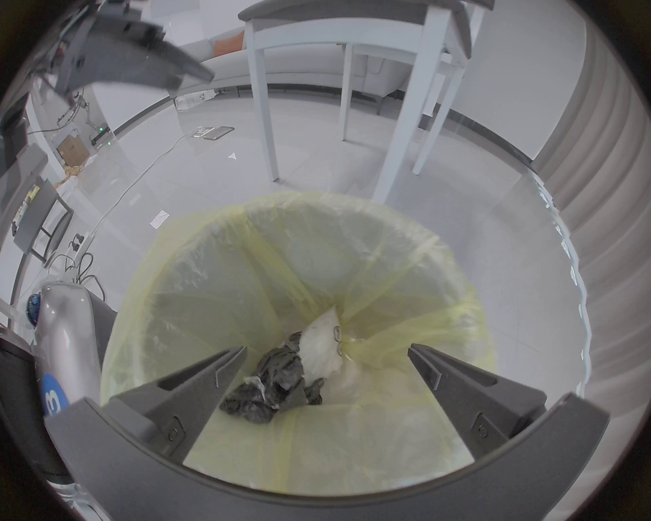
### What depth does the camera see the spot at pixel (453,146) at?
788 mm

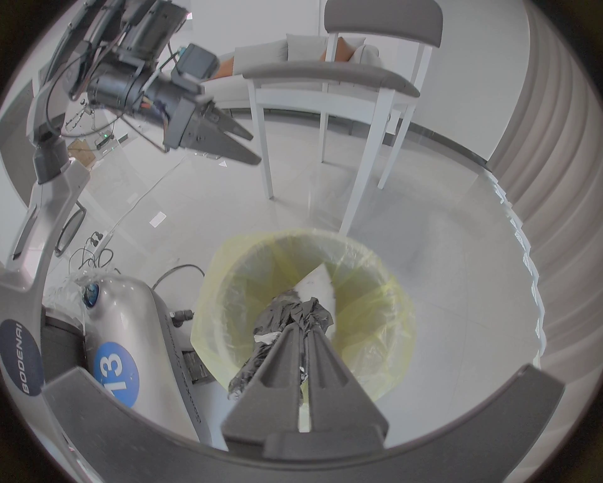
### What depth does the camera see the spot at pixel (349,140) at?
1019 mm

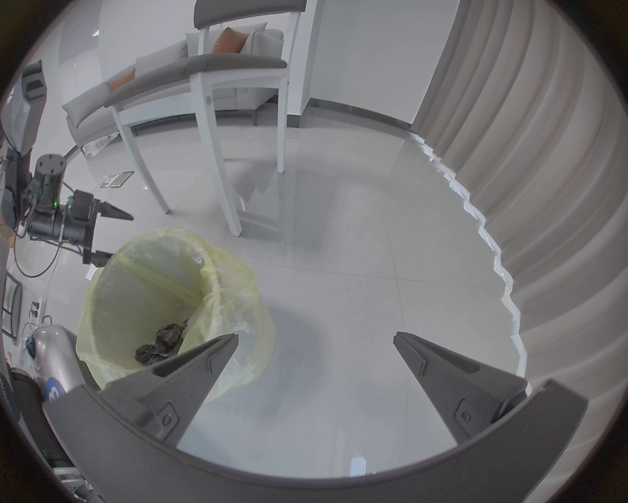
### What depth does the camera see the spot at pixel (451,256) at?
573 mm

